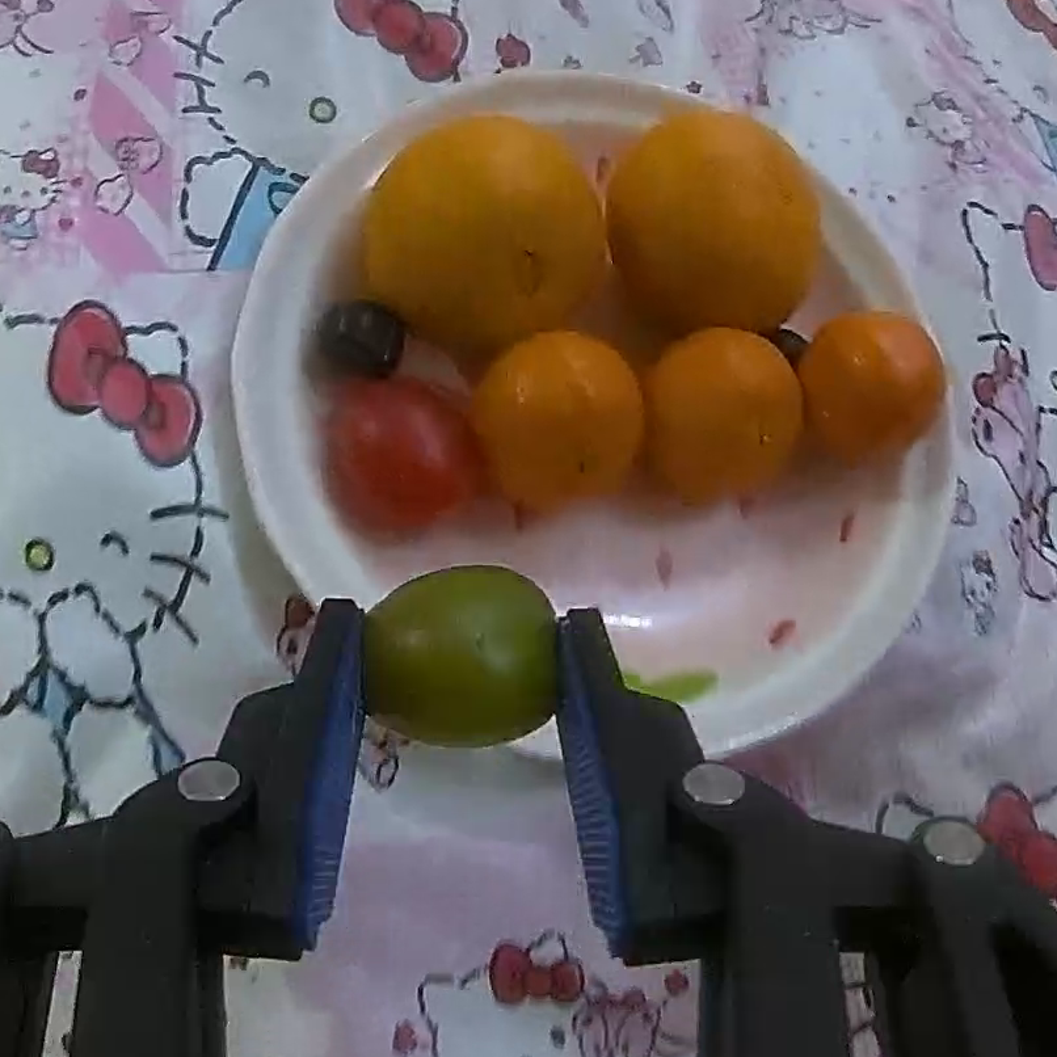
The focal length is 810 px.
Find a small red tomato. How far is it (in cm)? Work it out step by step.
Pixel: (399, 450)
Edges: (397, 377), (412, 534)
Apparent size = √((412 - 397)² + (534 - 377)²) = 158 px
Real size ≈ 3.7 cm
Depth = focal length × real size / apparent size = 810 × 3.7 / 158 = 19.0 cm
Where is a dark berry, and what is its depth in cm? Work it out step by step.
Pixel: (362, 339)
Edges: (319, 340), (407, 340)
Apparent size = 407 - 319 = 88 px
Real size ≈ 2.2 cm
Depth = focal length × real size / apparent size = 810 × 2.2 / 88 = 20.3 cm
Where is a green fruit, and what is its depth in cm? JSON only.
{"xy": [463, 658], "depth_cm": 11.0}
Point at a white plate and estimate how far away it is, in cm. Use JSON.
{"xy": [871, 634], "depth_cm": 18.1}
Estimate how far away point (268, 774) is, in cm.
8.1
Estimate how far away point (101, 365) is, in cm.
18.6
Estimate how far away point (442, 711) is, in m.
0.11
